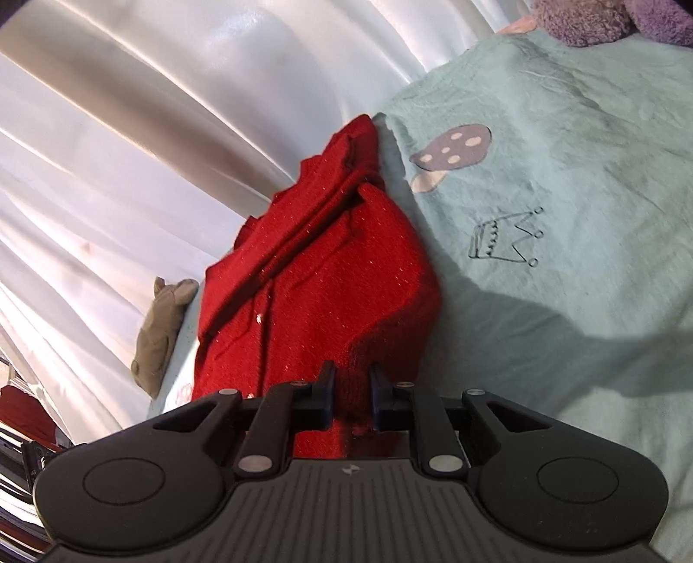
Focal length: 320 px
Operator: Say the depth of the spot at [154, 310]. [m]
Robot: roughly 0.81 m
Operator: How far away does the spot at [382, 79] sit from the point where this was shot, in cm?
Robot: roughly 49 cm
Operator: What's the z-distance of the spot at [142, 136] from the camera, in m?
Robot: roughly 0.50 m
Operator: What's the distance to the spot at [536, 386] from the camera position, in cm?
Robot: roughly 14 cm
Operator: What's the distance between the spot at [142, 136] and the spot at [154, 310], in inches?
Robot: roughly 20 in
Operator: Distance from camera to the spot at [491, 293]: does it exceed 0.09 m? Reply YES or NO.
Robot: YES
